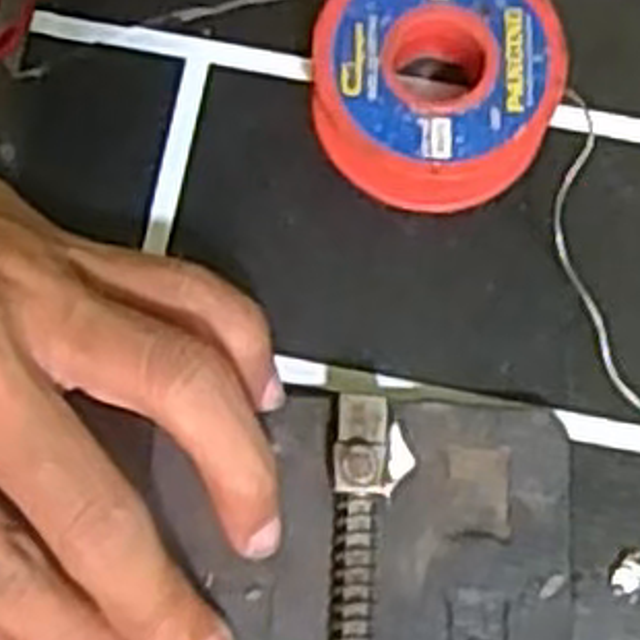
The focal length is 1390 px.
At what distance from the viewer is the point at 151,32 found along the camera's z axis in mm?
322

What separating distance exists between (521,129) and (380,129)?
3.0 cm

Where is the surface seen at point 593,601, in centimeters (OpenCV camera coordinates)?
(5.8, 5.9, 30.0)

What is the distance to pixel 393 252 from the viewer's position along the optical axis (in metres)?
0.315

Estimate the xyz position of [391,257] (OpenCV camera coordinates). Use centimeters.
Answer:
(1.6, -1.4, 31.5)

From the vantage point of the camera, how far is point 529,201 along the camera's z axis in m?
0.318

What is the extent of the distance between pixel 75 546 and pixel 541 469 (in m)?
0.101

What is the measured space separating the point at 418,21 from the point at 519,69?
25 mm

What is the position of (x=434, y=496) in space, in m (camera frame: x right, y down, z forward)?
(0.024, 0.037, 0.297)

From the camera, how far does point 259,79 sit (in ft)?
1.059

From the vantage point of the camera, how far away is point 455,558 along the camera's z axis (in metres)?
0.293

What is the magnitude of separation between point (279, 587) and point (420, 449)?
41 mm

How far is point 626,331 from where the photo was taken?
1.015 feet

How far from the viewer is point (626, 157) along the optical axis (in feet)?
1.044

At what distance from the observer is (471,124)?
293 millimetres

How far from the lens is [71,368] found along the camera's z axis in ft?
0.869

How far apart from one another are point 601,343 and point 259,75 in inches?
3.94
